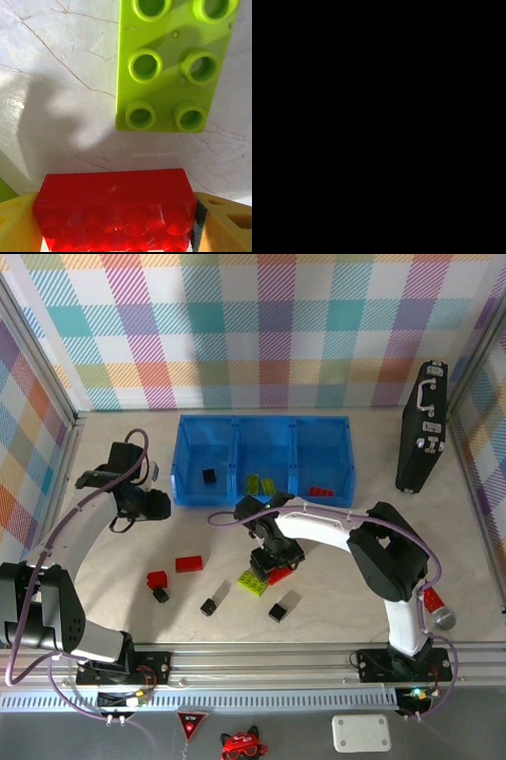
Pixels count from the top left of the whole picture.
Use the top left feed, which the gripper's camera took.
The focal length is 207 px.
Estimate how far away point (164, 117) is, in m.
0.068
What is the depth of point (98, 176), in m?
0.091
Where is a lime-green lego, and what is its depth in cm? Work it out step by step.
Location: (173, 68)
Edges: (118, 63), (221, 66)
Apparent span = √((221 − 118)² + (66 − 63)²) = 103 px
Actual span ≈ 3.0 cm
Distance = focal length × actual span ÷ apparent span = 207 × 3.0 ÷ 103 = 6.0 cm
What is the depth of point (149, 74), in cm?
5.9
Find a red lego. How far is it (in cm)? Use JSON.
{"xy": [115, 205], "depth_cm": 7.8}
